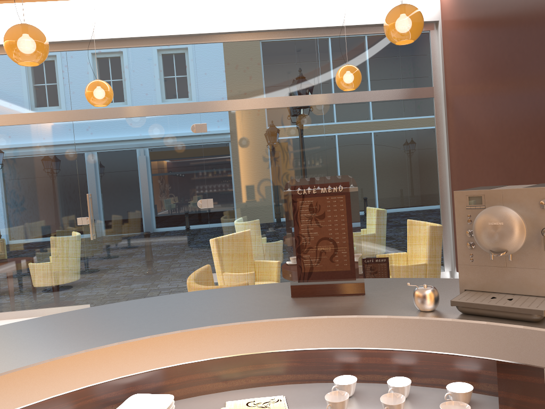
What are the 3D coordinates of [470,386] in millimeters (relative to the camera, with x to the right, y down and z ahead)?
(583, 536, 1388)

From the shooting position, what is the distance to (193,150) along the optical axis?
246 inches

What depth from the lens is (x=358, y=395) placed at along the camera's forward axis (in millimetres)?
1485

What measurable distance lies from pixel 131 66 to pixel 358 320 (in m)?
5.61

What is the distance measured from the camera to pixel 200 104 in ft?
20.4

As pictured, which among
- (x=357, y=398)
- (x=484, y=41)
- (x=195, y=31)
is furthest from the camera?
(x=195, y=31)

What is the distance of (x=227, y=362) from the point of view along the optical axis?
1.59m

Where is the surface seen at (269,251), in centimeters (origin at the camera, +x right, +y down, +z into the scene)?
(-4, 64, 637)

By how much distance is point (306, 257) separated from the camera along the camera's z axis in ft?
5.44

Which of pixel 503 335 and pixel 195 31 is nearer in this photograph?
pixel 503 335

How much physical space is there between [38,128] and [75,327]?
17.6 ft

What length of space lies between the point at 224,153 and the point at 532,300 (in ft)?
17.3

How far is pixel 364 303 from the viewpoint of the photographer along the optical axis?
150 cm

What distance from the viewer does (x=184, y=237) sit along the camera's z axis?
6.28 meters

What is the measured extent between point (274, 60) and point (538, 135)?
3322 mm

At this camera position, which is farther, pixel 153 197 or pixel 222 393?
pixel 153 197

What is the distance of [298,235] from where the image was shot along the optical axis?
1659mm

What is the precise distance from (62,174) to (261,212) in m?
2.64

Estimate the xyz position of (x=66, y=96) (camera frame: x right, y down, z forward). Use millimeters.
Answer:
(-2656, -1398, 6094)

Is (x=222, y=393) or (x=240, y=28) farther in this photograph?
(x=240, y=28)

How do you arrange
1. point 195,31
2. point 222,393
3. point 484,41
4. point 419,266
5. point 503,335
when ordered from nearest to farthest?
point 503,335, point 222,393, point 419,266, point 484,41, point 195,31

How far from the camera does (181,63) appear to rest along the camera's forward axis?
618cm

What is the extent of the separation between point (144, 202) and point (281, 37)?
9.30 ft
